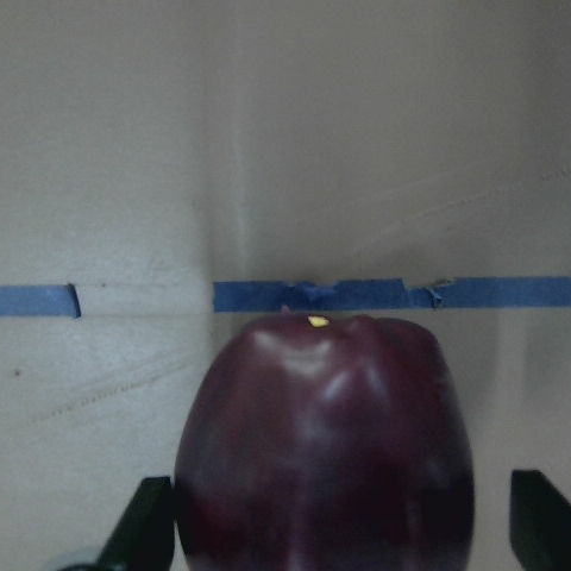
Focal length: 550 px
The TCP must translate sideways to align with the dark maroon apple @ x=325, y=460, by 5 mm left.
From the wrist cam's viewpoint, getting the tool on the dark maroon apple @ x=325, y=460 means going up.
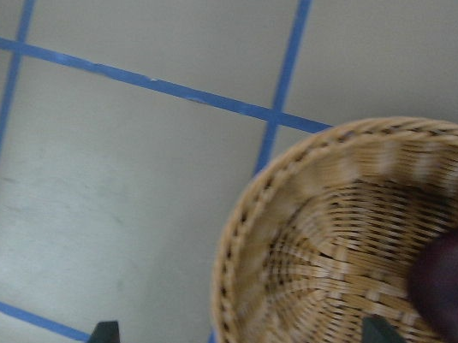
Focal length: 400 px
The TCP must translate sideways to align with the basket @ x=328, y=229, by 82 mm right.
